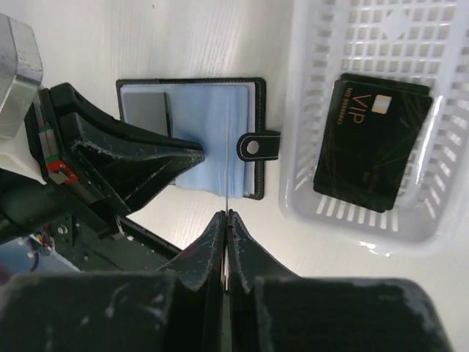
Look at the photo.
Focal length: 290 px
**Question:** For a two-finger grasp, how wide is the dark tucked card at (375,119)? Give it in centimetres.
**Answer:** About 5.7 cm.

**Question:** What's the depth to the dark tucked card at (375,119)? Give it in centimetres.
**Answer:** About 18.9 cm.

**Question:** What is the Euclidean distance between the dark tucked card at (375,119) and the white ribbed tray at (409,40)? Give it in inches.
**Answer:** About 2.0 in.

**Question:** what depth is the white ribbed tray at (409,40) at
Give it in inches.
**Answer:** About 6.9 in.

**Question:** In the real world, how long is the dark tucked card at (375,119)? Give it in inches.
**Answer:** About 3.5 in.

